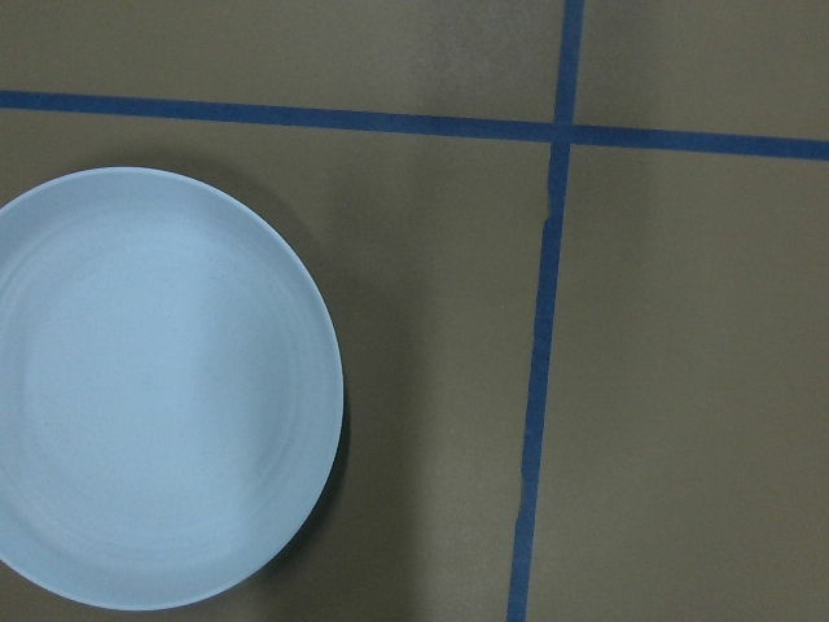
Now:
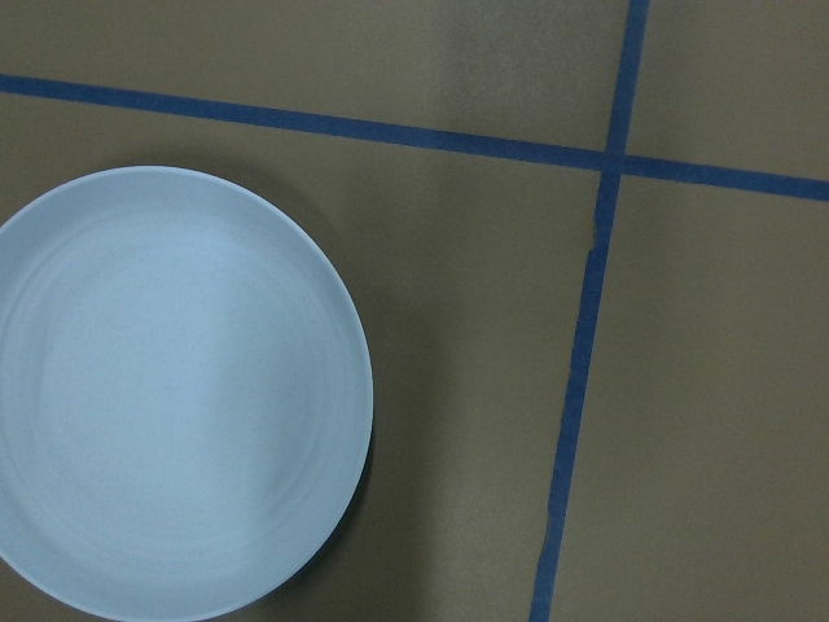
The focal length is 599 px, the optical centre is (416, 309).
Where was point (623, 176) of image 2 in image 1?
[572, 146]
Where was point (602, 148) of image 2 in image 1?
[551, 119]
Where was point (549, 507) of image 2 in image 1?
[523, 471]
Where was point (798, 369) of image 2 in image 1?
[754, 322]
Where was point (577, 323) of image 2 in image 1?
[537, 292]
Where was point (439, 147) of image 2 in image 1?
[393, 130]
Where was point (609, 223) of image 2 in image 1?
[562, 193]
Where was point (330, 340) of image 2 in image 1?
[300, 325]
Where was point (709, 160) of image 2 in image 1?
[655, 124]
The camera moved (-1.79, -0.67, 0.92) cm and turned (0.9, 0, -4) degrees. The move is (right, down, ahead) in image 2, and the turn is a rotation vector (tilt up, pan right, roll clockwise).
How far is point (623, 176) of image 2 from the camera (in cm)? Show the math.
Same point in image 1: (572, 146)
Lens distortion: small
With the camera's turn undone = (572, 146) rotated by (-0.9, 0, 4) degrees = (582, 167)
Parallax in x = 582 − 623 = -41 px
Pixels from centre = 582 − 416 = 166 px
Depth = (focal length × move right − pixels from centre × move ahead) / parallax = (599 × (-1.79) − 166 × 0.92) / (-41) = (-1072.21 − 152.72) / (-41) = -1224.93 / (-41) = 29.9 cm
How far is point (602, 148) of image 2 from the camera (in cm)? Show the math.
Same point in image 1: (551, 119)
Lens distortion: small
With the camera's turn undone = (551, 119) rotated by (-0.9, 0, 4) degrees = (563, 139)
Parallax in x = 563 − 602 = -39 px
Pixels from centre = 563 − 416 = 147 px
Depth = (focal length × move right − pixels from centre × move ahead) / parallax = (599 × (-1.79) − 147 × 0.92) / (-39) = (-1072.21 − 135.24) / (-39) = -1207.45 / (-39) = 31.0 cm
